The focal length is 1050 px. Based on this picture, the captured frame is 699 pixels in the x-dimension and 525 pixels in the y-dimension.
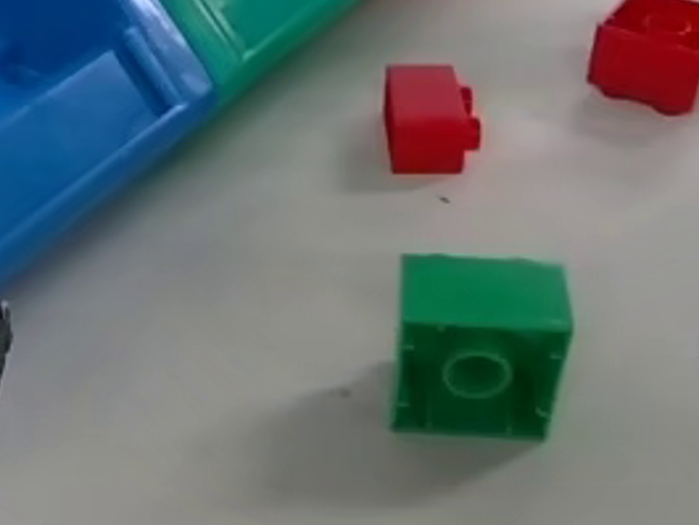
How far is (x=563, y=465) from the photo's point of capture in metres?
0.205

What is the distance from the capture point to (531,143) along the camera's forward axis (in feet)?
0.954

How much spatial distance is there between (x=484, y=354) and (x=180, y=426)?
0.210 feet

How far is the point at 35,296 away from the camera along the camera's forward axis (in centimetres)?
24.0

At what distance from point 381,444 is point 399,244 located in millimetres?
64

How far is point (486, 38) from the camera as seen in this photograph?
1.097 ft

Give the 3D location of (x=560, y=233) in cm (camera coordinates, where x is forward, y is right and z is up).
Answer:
(26.1, 5.2, 0.7)

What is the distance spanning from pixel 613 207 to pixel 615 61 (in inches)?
2.17

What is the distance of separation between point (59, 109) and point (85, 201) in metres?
0.021

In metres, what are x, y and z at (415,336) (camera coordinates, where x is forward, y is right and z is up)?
(0.198, 0.012, -0.014)

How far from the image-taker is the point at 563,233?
261 mm

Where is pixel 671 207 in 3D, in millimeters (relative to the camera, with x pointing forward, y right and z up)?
(269, 82, 14)

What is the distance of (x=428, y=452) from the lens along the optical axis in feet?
0.683

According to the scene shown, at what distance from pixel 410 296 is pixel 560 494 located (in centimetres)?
4.8

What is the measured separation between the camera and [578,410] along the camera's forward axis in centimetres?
21.7

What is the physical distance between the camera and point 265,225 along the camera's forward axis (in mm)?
262

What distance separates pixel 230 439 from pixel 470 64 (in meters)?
0.161

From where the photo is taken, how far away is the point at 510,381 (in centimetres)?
20.3
